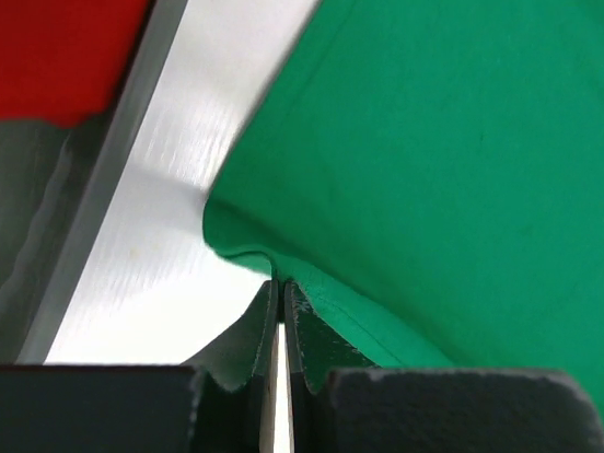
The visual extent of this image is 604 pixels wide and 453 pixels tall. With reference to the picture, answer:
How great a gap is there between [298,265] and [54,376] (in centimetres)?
20.9

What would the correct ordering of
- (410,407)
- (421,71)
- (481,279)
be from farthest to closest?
1. (481,279)
2. (421,71)
3. (410,407)

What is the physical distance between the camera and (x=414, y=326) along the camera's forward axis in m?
0.279

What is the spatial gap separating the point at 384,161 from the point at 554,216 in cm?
13.3

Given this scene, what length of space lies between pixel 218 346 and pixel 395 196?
183 millimetres

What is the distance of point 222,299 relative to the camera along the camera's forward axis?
0.766 feet

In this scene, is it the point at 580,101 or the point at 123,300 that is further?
the point at 580,101

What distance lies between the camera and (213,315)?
0.768ft

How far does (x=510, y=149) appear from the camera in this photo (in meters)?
0.273

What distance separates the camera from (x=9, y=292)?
7.63 inches

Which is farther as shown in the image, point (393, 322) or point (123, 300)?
point (393, 322)

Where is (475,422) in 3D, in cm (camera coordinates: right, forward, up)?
(1.3, 3.4, -1.5)

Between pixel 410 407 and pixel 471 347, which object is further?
pixel 471 347

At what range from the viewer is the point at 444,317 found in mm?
284

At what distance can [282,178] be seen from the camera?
0.752 ft

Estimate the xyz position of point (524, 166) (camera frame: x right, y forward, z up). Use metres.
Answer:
(0.137, 0.279, 0.037)

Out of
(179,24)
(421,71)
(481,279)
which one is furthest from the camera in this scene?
(481,279)

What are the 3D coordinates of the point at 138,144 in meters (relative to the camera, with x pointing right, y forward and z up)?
(-0.077, 0.202, 0.038)

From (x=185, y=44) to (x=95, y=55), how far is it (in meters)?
0.063

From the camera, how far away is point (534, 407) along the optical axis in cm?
3.5

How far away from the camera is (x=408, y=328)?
278 millimetres

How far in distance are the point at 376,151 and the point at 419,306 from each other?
0.102 metres

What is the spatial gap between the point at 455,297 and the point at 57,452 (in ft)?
0.913
